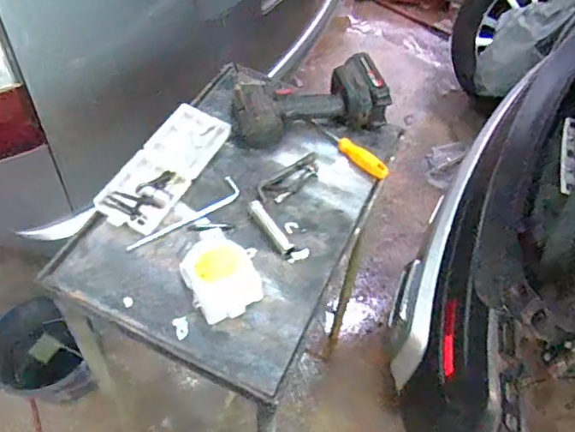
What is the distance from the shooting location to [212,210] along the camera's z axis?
2.310ft

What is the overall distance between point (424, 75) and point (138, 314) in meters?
1.955

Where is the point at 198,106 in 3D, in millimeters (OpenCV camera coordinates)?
(-144, -175, 818)

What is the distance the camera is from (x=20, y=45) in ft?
4.107

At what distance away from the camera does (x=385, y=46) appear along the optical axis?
8.238 ft

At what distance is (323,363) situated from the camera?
4.879ft

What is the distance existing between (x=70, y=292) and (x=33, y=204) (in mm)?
897

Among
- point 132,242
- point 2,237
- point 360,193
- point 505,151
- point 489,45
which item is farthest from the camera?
point 489,45

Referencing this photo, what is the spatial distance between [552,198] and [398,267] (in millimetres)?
676

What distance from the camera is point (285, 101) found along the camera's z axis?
768 millimetres

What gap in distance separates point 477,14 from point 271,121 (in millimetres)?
1724

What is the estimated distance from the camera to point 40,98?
1341 mm

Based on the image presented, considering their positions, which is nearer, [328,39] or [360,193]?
[360,193]

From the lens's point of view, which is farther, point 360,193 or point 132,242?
point 360,193

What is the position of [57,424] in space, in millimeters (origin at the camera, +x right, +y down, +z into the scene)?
(-592, 537, 1312)

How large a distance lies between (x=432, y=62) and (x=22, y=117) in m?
1.787

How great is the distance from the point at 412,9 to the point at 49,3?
1753mm

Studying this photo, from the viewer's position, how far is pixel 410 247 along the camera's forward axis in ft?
5.583

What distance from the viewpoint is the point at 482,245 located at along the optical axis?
1159 mm

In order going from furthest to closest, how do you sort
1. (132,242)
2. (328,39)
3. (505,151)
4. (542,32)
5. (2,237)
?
(328,39), (542,32), (2,237), (505,151), (132,242)

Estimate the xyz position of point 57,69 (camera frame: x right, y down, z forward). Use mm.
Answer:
(-603, -383, 1335)

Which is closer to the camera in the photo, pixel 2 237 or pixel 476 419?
pixel 476 419

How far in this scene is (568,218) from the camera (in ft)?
3.301
